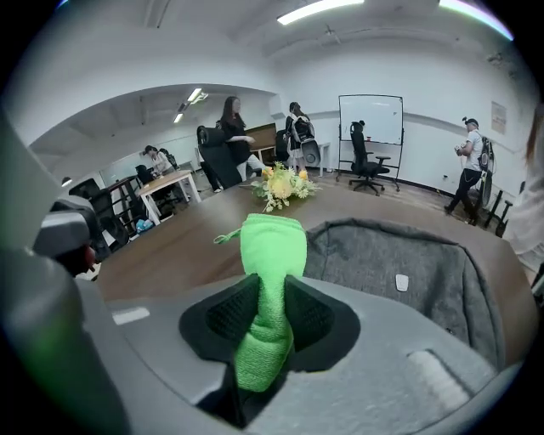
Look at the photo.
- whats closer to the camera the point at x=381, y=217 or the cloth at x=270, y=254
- The cloth at x=270, y=254, it seems.
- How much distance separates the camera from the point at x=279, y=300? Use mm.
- The point at x=279, y=300 sits about 93 mm away.
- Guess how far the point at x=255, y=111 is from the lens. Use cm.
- Approximately 335.1 cm.
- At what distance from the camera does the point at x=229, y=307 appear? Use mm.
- Close to 73 mm.
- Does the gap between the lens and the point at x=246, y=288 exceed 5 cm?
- Yep
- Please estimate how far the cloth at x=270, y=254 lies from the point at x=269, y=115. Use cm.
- 417.8 cm or so.
